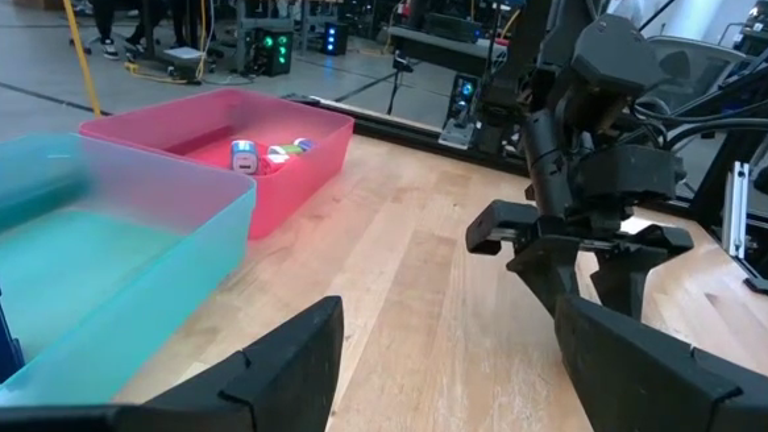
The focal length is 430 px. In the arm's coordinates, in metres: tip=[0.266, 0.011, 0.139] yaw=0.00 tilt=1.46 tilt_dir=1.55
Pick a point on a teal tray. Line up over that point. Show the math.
Teal tray: at (104, 258)
Spot straight below the gripper: below the image
Error right in the image ≈ -0.227 m
Error up in the image ≈ 0.200 m
Image right, in the arm's axes = (cos(yaw), sin(yaw)) = (cos(0.00), sin(0.00)) = (1.000, 0.000)
Image up, in the arm's axes = (-sin(yaw), cos(yaw)) = (0.000, 1.000)
Move = error right × image right + error up × image up = -0.227 × (1.000, 0.000) + 0.200 × (0.000, 1.000) = (-0.227, 0.200) m
New position = tip + move = (0.266, 0.011) + (-0.227, 0.200) = (0.039, 0.211) m
Distance to move = √((-0.227)² + 0.200²) = 0.303 m
Lined up before the move (within 0.02 m)? 0.303 ≥ 0.02, so no
